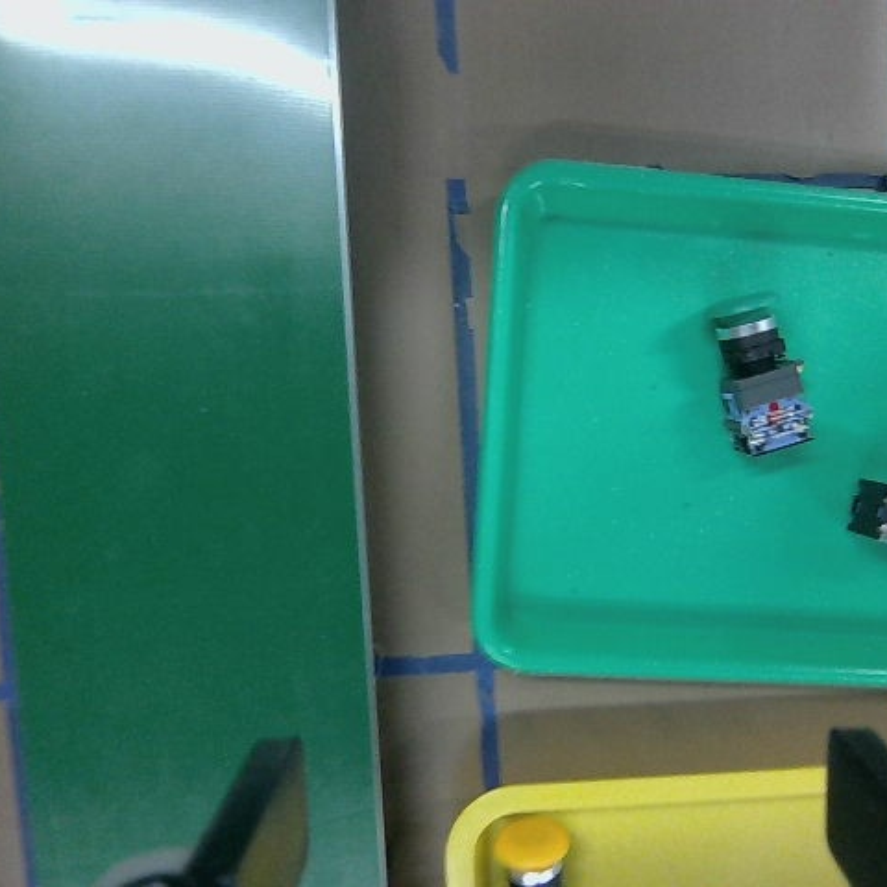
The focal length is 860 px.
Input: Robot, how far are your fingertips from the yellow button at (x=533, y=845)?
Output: 31.2 centimeters
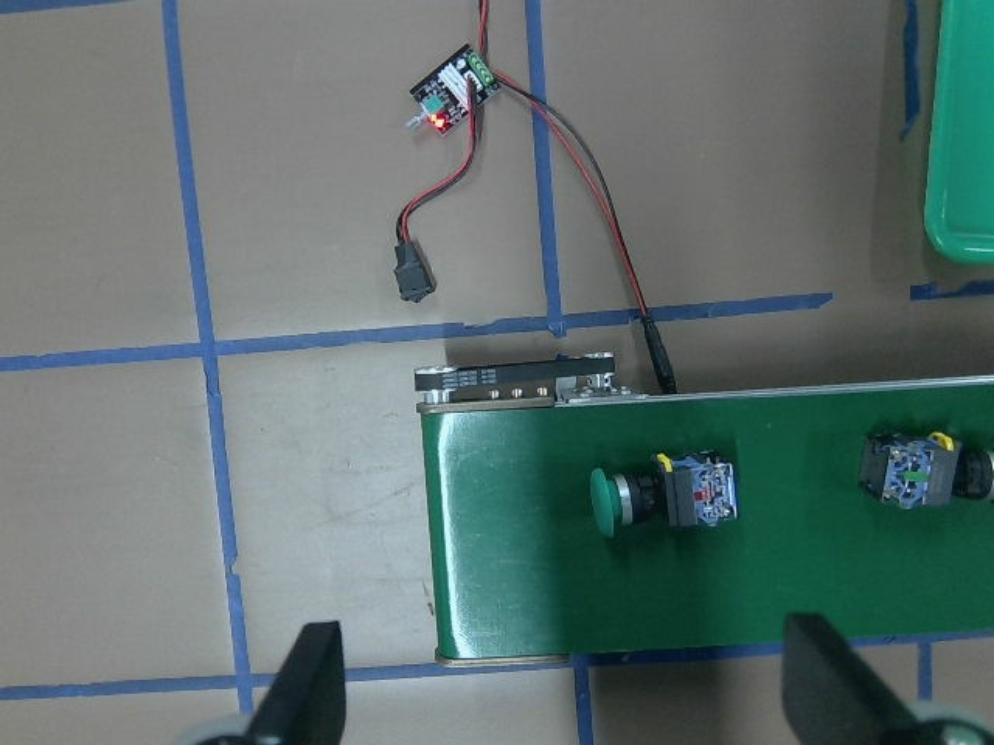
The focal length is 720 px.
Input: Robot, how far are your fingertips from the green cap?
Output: 24.7 centimeters
